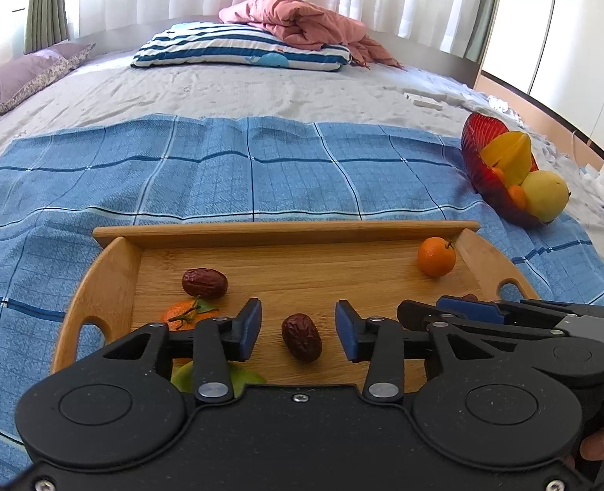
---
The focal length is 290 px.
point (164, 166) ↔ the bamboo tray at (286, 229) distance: 16.6 centimeters
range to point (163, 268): 19.7 centimeters
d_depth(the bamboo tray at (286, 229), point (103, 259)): 5.9 centimeters
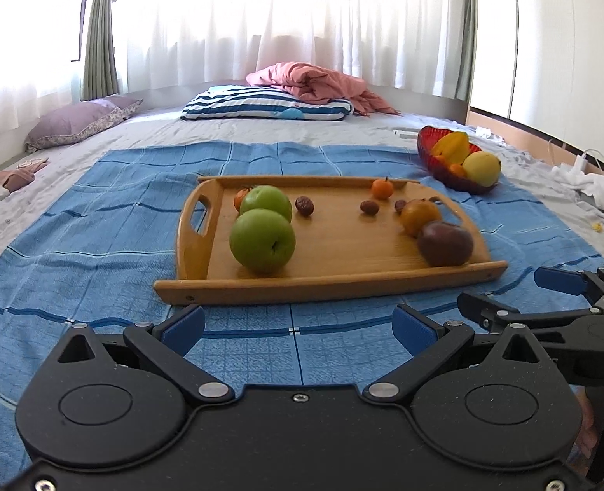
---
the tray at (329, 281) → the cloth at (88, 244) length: 29.5 centimeters
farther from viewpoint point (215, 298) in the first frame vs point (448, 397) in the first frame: Point (215, 298) in the first frame
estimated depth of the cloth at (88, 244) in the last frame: 29.1 centimeters
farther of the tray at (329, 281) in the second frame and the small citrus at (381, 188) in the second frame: The small citrus
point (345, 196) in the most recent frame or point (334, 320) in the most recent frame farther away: Point (345, 196) in the most recent frame
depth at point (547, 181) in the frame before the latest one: 29.5 centimeters
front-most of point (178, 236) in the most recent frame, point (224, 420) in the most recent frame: Point (224, 420) in the most recent frame
